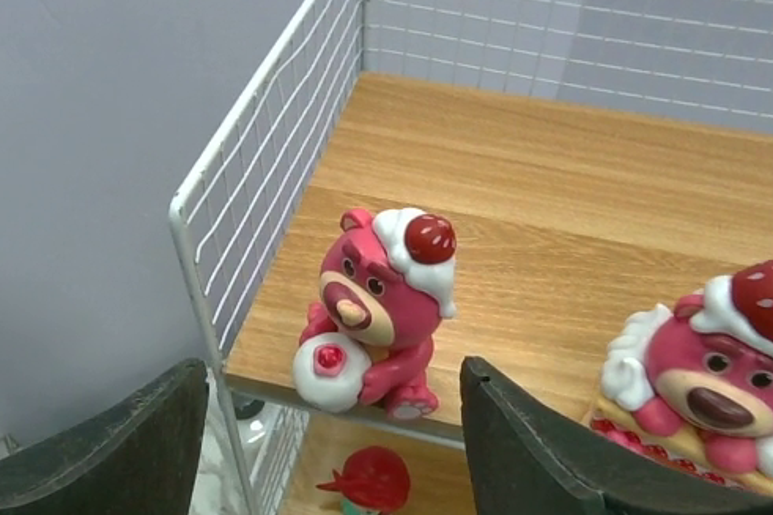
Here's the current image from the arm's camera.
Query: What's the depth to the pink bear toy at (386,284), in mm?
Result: Depth: 153mm.
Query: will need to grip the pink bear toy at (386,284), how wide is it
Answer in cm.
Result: About 3cm, judging by the image.
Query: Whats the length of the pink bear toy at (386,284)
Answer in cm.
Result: Estimated 5cm.
